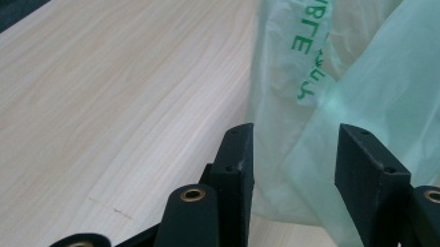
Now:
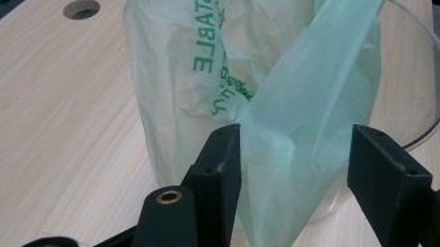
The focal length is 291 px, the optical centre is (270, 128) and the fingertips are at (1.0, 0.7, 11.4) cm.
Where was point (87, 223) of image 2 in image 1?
[131, 196]
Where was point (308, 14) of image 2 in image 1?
out of view
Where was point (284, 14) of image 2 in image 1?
out of view
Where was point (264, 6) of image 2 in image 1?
out of view
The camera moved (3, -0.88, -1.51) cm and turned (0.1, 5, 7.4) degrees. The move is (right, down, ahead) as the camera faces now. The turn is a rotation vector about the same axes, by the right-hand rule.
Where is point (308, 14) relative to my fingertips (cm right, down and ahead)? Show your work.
In image 1: out of view, so can't triangulate
Depth by eye ≈ 21.1 cm
Right of the camera = (x − centre x) × depth ÷ focal length = (308 − 270) × 21.1 ÷ 291 = 2.8 cm
Down from the camera = (y − centre y) × depth ÷ focal length = (14 − 128) × 21.1 ÷ 291 = -8.3 cm
From the fingertips = (right, down, depth) − fingertips = (2.8, -8.3, 21.1) − (1.0, 0.7, 11.4) = (1.8, -9.0, 9.7) cm
Between the fingers? no
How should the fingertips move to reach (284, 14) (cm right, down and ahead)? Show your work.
In image 1: out of view, so can't triangulate
Depth by eye ≈ 20.4 cm
Right of the camera = (x − centre x) × depth ÷ focal length = (284 − 270) × 20.4 ÷ 291 = 1.0 cm
Down from the camera = (y − centre y) × depth ÷ focal length = (14 − 128) × 20.4 ÷ 291 = -8.0 cm
From the fingertips = (right, down, depth) − fingertips = (1.0, -8.0, 20.4) − (1.0, 0.7, 11.4) = (0.0, -8.7, 9.0) cm
Between the fingers? no
